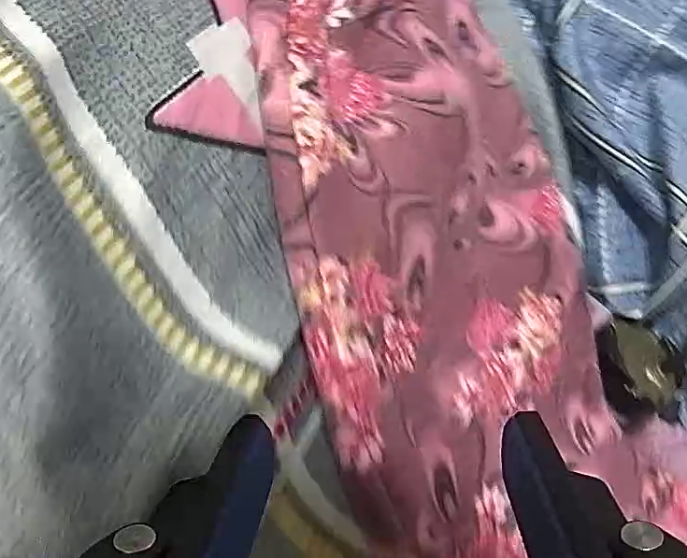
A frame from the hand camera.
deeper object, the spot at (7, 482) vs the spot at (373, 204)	the spot at (373, 204)
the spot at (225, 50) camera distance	128 mm
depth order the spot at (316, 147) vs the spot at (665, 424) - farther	the spot at (665, 424)
